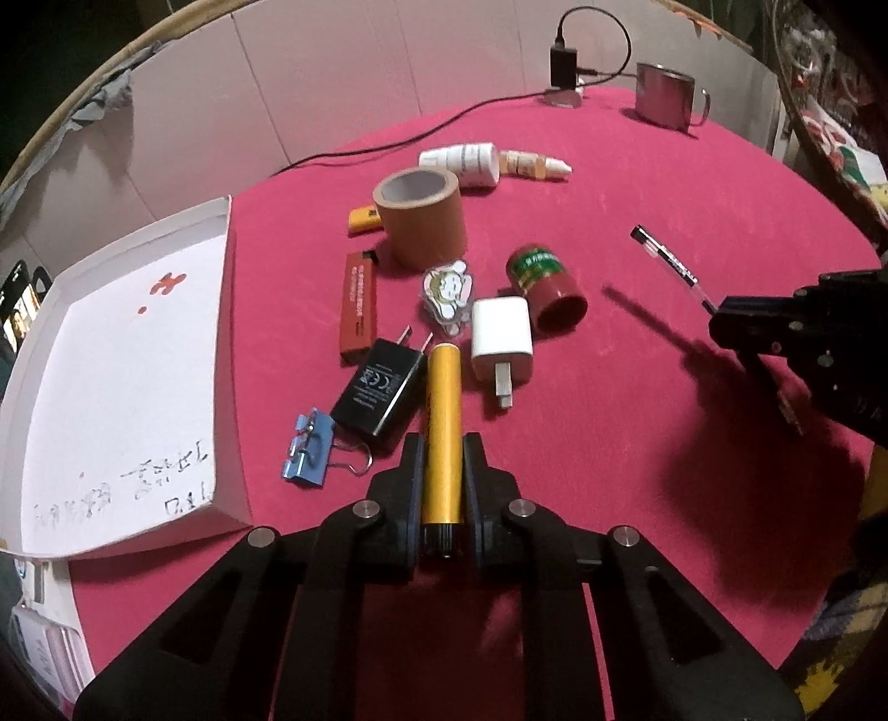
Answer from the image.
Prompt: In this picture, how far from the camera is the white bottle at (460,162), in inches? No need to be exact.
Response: Depth: 9 inches.

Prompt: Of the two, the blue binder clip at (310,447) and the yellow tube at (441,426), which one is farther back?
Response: It would be the blue binder clip.

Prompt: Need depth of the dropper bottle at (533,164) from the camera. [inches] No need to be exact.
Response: 9 inches from the camera.

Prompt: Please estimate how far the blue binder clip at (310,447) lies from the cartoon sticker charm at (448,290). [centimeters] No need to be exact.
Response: roughly 10 centimeters

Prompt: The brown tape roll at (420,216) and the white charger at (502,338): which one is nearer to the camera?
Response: The white charger is nearer.

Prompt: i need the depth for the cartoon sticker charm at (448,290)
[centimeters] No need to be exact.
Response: That's 17 centimeters.

